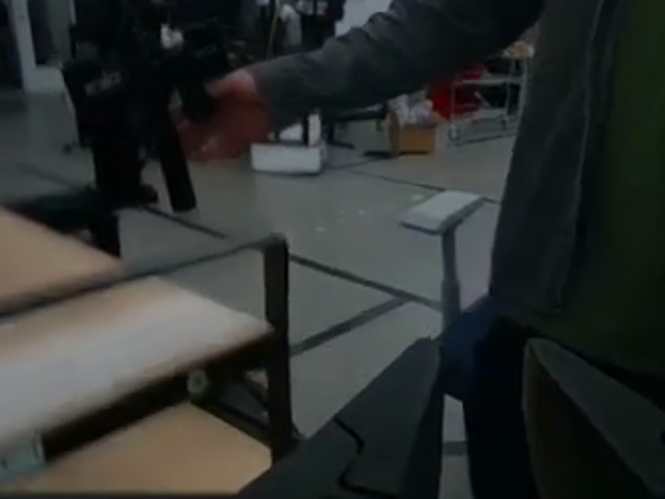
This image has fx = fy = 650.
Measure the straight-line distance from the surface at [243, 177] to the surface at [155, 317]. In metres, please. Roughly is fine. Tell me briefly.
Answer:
Close to 4.8m.
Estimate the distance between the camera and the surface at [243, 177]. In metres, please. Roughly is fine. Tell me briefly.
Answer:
Around 5.0m.
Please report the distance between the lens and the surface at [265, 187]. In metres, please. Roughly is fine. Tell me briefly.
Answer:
Approximately 4.7m.
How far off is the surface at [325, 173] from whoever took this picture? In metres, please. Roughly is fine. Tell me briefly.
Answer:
Maybe 5.2m.
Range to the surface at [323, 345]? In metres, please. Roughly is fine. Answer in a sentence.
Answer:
It's 2.6m away.
